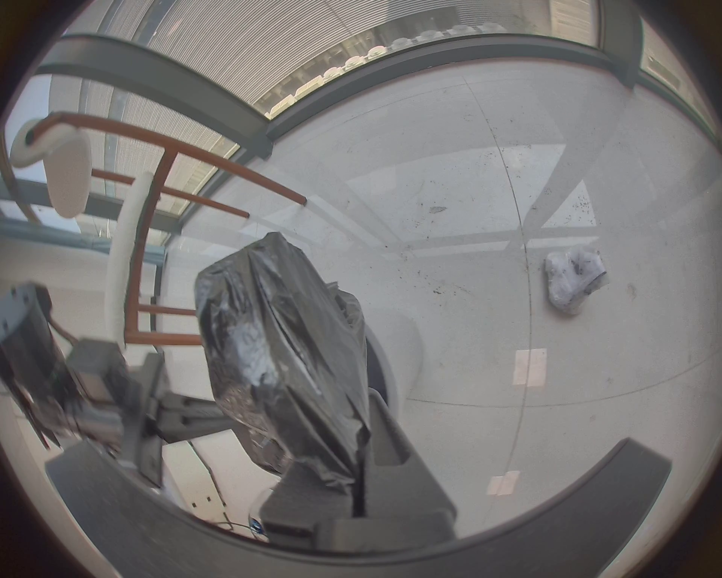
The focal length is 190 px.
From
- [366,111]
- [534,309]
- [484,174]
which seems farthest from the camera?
[366,111]

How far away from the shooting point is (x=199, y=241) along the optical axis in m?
1.033

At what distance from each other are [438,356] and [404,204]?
330 mm

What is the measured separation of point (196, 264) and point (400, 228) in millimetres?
1287

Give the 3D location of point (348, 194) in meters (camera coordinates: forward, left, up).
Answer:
(0.484, 0.030, 0.253)

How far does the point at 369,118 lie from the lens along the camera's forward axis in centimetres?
47.1

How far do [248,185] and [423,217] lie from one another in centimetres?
82.8

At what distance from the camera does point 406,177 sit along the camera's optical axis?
41.0 cm

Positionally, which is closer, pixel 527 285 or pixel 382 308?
pixel 527 285

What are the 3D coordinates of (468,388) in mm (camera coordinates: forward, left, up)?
(322, -209, -190)

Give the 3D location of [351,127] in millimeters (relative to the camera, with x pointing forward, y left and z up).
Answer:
(502, 29, 512)

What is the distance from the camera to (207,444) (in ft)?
2.628

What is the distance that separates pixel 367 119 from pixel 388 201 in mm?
319

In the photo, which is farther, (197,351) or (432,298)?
(197,351)

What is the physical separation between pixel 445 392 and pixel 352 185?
0.535 metres

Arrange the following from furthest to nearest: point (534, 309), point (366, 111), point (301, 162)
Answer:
1. point (301, 162)
2. point (366, 111)
3. point (534, 309)

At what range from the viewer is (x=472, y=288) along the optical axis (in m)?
0.335

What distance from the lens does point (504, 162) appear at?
303 mm

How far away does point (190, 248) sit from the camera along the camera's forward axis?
1.138 meters

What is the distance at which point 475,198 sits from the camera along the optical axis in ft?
1.104

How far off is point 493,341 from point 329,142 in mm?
705

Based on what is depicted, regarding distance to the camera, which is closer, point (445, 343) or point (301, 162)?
point (445, 343)

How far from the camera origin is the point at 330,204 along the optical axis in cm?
51.0
